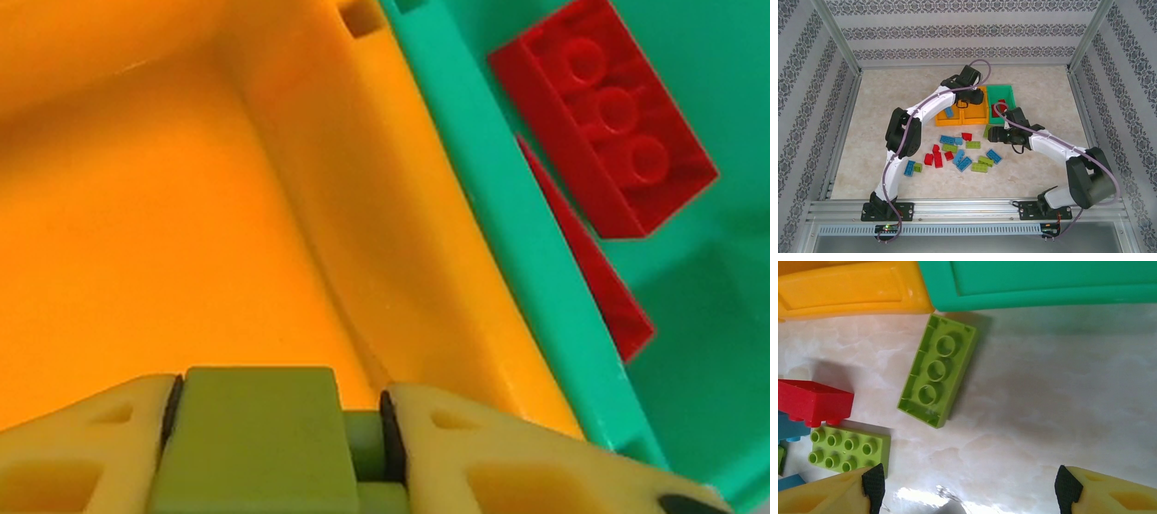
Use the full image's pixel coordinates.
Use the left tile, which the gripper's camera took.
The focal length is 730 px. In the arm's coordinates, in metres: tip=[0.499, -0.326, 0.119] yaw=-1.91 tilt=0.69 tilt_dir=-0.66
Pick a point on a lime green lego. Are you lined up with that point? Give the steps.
Lime green lego: at (257, 468)
Spot straight below the gripper: (285, 417)
Error right in the picture ≈ -0.009 m
Error up in the picture ≈ 0.000 m
Picture right, in the arm's axes = (cos(yaw), sin(yaw)) = (cos(-1.91), sin(-1.91)) = (-0.333, -0.943)
Picture up, in the arm's axes = (-sin(yaw), cos(yaw)) = (0.943, -0.333)
Move = error right × picture right + error up × picture up = -0.009 × (-0.333, -0.943) + 0.000 × (0.943, -0.333) = (0.003, 0.008) m
Target = tip + move = (0.499, -0.326) + (0.003, 0.008) = (0.502, -0.318) m
Distance to move = √(0.003² + 0.008²) = 0.009 m
Lined up (within 0.02 m)? 0.009 < 0.02, so yes
